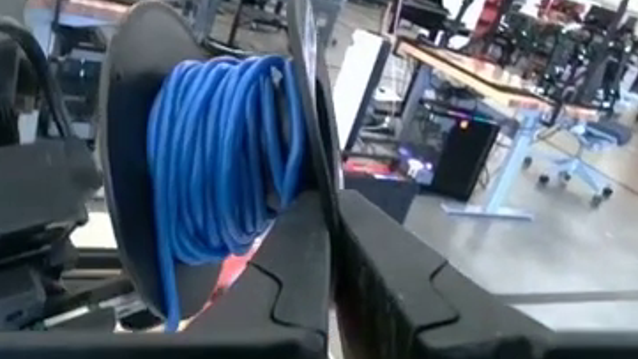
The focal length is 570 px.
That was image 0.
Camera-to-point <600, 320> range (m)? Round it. 2.8 m.
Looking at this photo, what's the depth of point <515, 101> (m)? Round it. 3.2 m.
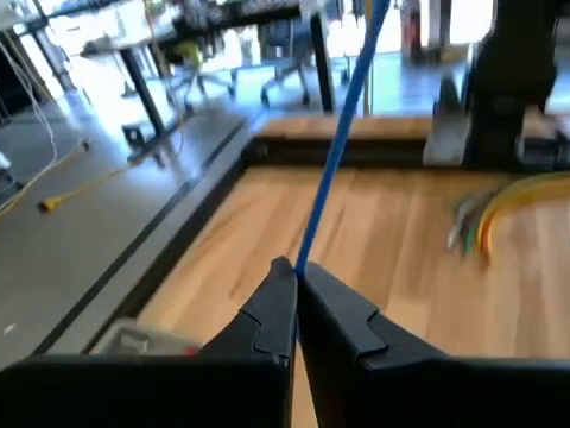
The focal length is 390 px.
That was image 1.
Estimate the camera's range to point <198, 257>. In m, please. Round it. 0.4 m.
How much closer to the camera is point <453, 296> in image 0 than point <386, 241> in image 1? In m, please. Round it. 0.3 m.
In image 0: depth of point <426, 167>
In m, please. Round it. 3.6 m.
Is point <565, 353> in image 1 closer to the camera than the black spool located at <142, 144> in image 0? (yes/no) No.
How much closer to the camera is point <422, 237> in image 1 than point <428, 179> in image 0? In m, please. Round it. 3.3 m.
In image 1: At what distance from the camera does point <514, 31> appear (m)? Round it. 0.4 m.
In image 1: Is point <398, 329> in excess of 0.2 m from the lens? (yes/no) No.
